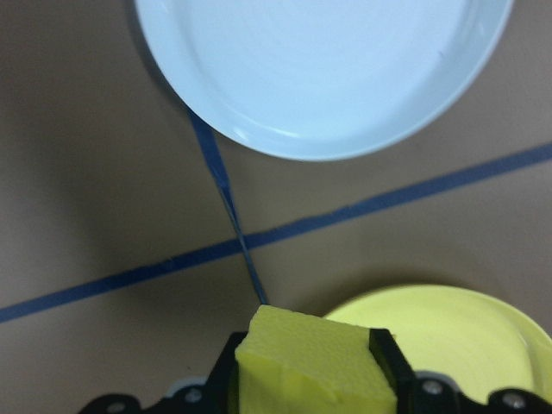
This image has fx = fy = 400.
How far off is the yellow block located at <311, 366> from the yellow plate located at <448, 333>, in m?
Looks like 0.175 meters.

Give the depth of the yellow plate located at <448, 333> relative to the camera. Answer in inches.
10.5 inches or so.

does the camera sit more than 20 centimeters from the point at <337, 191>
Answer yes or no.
yes

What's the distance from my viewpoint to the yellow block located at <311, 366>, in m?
I'd estimate 0.129 meters.

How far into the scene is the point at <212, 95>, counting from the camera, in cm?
About 23.1 centimeters from the camera.

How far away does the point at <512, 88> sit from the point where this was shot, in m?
Roughly 0.229 meters.

